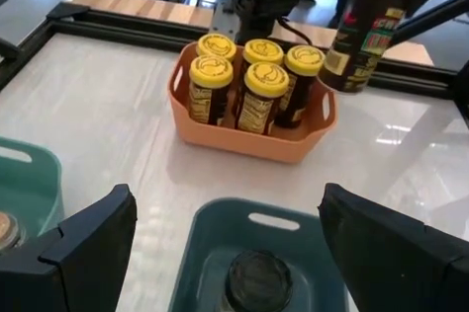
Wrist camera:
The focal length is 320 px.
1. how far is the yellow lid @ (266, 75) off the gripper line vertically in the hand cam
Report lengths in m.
up: 0.007
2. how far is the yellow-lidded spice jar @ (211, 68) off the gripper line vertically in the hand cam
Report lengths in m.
up: 0.014
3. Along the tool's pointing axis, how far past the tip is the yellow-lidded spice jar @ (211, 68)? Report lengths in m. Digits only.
0.277
